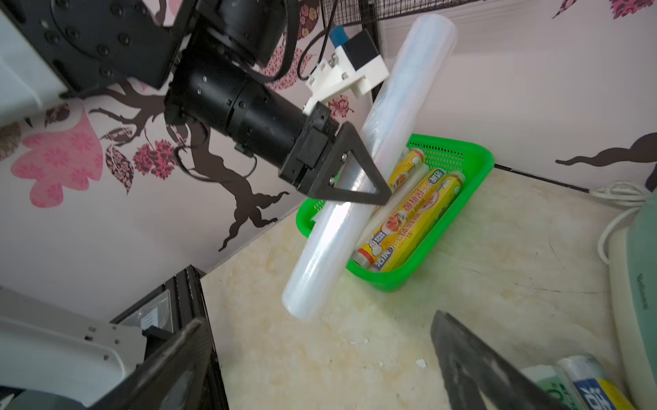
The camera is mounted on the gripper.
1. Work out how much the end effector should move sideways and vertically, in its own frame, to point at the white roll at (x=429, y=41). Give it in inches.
Shift 4.0 in to the right and 4.5 in up.
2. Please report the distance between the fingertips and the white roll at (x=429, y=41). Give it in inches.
It measures 9.6 in.
